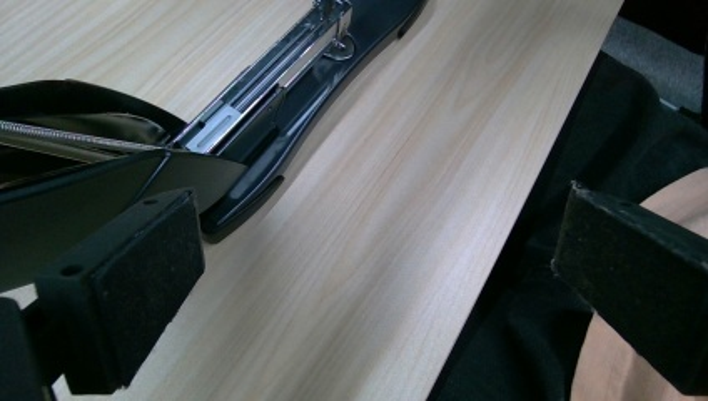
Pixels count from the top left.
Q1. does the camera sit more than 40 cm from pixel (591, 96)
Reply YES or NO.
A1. NO

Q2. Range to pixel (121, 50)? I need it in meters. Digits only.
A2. 0.221

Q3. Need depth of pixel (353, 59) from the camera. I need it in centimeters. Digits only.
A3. 21.9

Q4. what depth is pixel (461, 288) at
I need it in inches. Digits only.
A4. 7.7

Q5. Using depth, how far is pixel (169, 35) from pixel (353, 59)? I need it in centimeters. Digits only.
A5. 11.9

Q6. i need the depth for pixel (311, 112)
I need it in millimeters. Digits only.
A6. 204

